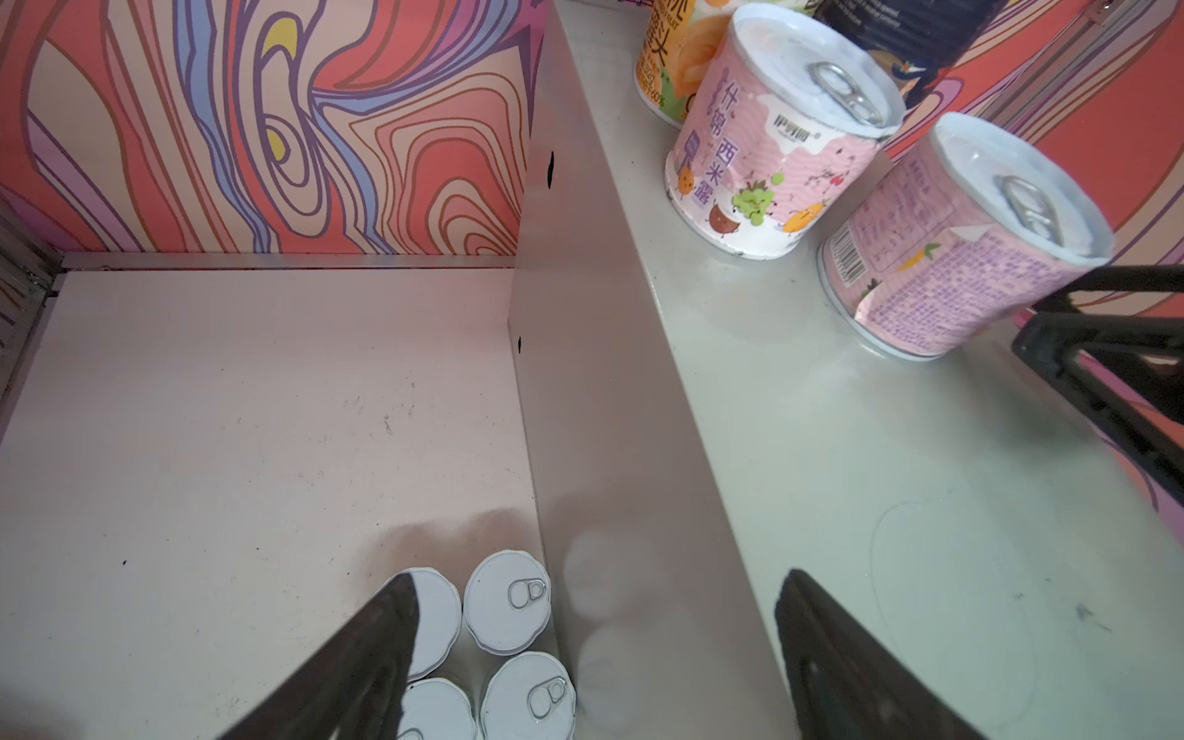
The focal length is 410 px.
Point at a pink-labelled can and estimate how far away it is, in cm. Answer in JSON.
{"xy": [976, 229], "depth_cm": 14.5}
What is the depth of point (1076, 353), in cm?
14.4
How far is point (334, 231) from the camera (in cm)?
53.1
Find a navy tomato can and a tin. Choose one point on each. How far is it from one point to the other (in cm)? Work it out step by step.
Navy tomato can: pixel (914, 34), depth ~ 19.3 cm
Tin: pixel (507, 592), depth ~ 35.8 cm
Gap in the image plane ~ 39.8 cm
Depth gap = 35.8 - 19.3 = 16.5 cm
Straight-line distance = sqrt(gap in the image plane**2 + depth gap**2) = sqrt(39.8**2 + 16.5**2) = 43.1 cm
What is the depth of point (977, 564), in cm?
14.6
